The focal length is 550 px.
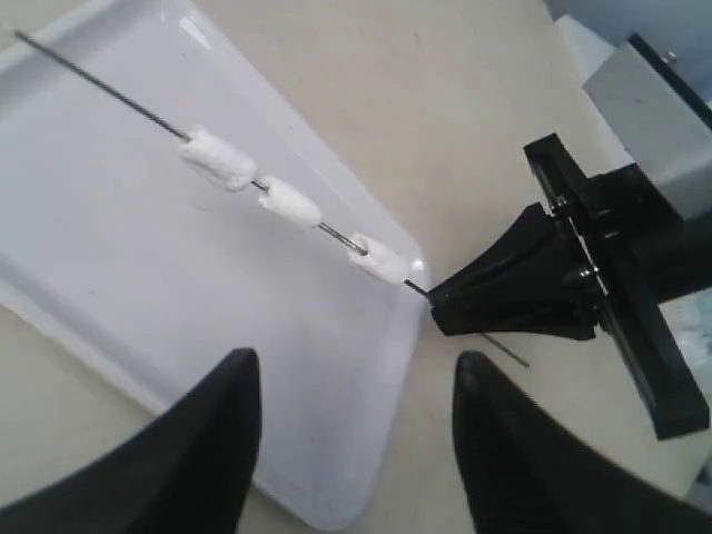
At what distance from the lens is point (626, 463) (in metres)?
0.517

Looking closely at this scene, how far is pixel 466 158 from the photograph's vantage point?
1.636 feet

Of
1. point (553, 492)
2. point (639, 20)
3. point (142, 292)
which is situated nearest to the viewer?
point (553, 492)

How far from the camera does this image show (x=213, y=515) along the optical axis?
0.283 ft

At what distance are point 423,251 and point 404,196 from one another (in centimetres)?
5.0

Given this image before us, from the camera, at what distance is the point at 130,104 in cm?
26.4

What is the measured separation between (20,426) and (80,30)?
0.574 ft

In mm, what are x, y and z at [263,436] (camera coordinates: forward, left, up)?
(256, 42, -91)

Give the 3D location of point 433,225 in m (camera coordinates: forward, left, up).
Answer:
(0.423, -0.061, 0.013)

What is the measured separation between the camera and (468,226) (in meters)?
0.460

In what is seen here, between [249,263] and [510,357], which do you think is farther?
[510,357]

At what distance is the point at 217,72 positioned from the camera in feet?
1.035

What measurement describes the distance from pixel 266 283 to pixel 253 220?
3.5cm

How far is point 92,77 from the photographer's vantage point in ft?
0.846

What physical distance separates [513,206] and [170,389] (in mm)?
393

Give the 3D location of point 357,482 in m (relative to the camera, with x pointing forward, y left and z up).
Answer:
(0.278, -0.002, -0.121)

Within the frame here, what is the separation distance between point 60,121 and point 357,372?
0.635 ft

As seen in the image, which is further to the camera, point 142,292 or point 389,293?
point 389,293

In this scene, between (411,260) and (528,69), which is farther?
(528,69)

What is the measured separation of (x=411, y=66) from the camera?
48.7 cm

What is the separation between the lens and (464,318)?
0.892ft

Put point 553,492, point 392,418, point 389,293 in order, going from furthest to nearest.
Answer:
1. point 389,293
2. point 392,418
3. point 553,492

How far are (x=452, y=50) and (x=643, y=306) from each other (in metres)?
0.410
